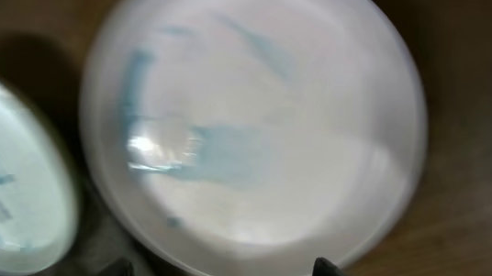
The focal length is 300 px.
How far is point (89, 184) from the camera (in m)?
0.226
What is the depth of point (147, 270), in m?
0.233
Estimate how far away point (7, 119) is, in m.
0.205
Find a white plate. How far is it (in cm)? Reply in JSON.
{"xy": [253, 98], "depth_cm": 17.2}
